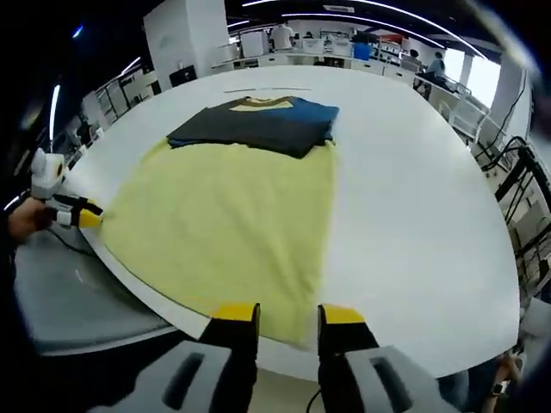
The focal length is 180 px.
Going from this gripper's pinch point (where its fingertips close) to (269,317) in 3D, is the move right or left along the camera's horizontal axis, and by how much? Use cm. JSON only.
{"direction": "left", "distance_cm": 2.3}

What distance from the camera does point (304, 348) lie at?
0.105 m

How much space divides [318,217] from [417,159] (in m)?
0.203

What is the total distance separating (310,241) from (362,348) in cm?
10.4

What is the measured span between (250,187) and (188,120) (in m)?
0.316

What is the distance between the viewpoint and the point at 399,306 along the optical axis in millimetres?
113

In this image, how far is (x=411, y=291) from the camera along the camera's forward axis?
0.388 ft

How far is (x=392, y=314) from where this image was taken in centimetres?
11.1

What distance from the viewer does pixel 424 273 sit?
125 millimetres

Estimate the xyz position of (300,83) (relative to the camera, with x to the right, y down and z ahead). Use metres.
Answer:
(0.049, -0.453, 0.472)

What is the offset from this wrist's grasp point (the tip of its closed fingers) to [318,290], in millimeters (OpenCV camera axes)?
(15, -1, 2)

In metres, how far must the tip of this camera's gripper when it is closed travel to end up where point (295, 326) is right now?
0.026

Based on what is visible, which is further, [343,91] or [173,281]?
[343,91]

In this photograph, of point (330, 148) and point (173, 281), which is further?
point (330, 148)

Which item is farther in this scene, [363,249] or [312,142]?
[312,142]

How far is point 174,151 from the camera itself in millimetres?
271

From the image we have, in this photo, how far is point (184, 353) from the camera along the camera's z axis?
0.049 meters

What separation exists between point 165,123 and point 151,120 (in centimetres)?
18.1

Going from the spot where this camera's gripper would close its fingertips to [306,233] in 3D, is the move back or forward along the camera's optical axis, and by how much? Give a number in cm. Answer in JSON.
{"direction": "forward", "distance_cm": 3.1}

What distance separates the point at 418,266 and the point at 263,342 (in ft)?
0.483

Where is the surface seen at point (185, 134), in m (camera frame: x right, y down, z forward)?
(-0.199, -0.170, 0.292)

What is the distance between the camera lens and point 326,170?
0.204 m

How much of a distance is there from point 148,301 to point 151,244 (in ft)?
0.214

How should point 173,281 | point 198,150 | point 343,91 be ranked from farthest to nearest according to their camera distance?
point 343,91
point 198,150
point 173,281

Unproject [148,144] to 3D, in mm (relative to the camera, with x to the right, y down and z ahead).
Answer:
(-335, -184, 322)

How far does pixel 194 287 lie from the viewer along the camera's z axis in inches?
5.32

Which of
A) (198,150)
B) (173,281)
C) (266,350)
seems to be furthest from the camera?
(198,150)
